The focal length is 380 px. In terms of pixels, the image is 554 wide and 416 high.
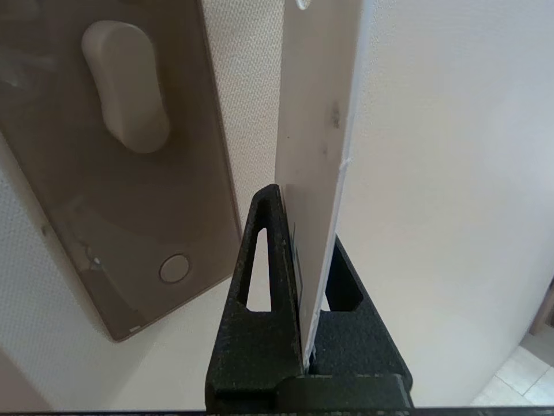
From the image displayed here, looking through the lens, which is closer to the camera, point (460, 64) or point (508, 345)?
point (460, 64)

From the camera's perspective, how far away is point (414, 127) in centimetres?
34.3

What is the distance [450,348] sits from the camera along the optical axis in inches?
25.59

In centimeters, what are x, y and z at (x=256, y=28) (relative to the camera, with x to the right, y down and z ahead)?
(-1.2, -10.4, 21.7)

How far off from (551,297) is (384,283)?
78.3 cm

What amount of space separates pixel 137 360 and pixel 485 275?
1.811ft

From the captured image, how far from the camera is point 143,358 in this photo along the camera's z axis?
256mm

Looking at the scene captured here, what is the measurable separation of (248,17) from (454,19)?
0.662 feet

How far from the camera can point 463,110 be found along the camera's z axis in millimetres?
380

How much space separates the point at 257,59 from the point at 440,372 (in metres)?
0.669

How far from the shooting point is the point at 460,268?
529 millimetres

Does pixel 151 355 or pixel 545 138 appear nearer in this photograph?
pixel 151 355

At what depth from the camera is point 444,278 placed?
508mm

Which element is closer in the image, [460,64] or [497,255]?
[460,64]

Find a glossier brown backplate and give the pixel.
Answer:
(109, 173)

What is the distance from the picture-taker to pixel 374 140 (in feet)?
1.038

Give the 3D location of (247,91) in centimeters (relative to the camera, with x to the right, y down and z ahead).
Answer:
(-1.8, -7.1, 22.8)

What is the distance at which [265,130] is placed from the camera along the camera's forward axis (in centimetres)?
24.7
